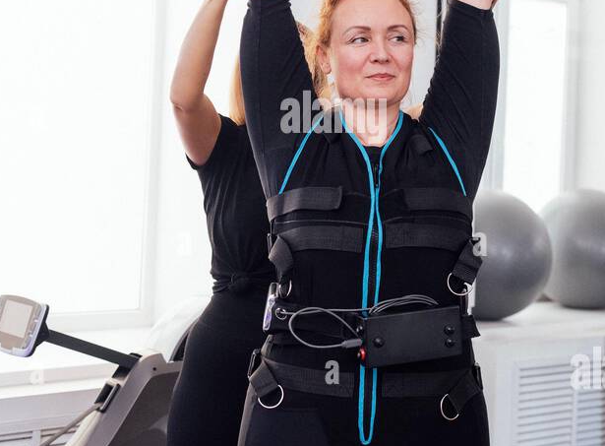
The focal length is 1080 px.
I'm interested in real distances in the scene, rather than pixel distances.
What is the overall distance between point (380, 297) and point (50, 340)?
0.81m

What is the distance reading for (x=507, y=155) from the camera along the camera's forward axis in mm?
4612

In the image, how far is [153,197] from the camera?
143 inches

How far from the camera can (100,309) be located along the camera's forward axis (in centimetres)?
358

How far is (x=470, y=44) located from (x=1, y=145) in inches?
86.1

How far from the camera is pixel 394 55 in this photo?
4.98 feet

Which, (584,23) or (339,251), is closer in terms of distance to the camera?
(339,251)

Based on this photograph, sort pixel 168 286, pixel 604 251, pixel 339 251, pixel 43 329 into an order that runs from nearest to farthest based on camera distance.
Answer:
pixel 339 251 < pixel 43 329 < pixel 168 286 < pixel 604 251

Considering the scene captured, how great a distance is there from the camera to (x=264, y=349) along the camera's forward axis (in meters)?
1.50

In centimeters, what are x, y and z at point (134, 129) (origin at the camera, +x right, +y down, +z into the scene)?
(-56, -31, 360)

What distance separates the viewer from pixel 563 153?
189 inches

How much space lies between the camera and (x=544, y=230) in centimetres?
388

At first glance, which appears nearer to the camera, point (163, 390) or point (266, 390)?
point (266, 390)

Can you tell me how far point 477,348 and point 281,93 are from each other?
239cm

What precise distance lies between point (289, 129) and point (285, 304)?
0.77 ft

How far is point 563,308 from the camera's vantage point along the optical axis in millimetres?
4427

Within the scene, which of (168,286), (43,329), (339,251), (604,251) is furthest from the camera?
(604,251)

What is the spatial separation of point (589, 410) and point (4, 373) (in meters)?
2.24

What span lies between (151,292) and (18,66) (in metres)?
0.87

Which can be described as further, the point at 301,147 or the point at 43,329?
the point at 43,329

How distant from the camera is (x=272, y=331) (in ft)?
4.75

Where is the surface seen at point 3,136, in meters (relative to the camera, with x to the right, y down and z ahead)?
(-0.92, -0.27, 3.35)

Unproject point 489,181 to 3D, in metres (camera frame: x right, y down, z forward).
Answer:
(0.78, -0.17, 4.48)
